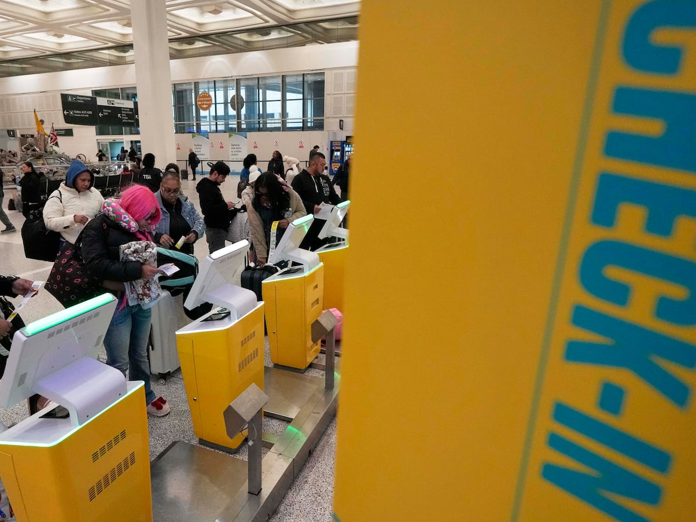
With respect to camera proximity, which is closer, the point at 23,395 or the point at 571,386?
the point at 571,386

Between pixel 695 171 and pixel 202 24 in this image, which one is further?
pixel 202 24

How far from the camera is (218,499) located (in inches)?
88.8

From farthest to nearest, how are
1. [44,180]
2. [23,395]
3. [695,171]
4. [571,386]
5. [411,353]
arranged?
[44,180]
[23,395]
[411,353]
[571,386]
[695,171]

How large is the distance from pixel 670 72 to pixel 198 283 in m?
2.26

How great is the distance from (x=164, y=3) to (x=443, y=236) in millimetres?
11733

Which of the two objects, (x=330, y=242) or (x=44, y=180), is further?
(x=44, y=180)

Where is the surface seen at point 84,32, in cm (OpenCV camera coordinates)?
(-1119, -968, 1837)

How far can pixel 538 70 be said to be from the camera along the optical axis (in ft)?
1.66

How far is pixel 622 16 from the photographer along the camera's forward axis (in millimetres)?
453

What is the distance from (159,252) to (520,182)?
298 centimetres

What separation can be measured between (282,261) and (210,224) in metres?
0.94

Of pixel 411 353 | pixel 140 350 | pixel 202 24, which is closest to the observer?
pixel 411 353

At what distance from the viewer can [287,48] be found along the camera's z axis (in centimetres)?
1837

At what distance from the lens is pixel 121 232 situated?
2.36 meters

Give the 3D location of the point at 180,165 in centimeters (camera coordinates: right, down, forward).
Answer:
(-864, -491, 2250)

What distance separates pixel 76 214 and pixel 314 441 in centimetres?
286

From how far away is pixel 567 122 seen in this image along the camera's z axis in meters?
0.50

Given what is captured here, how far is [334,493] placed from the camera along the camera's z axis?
840 mm

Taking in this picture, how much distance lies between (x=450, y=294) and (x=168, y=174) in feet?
11.4

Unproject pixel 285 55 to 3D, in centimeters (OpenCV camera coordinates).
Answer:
(-263, -849, 1847)

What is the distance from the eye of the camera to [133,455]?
172 centimetres

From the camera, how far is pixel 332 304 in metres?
4.25
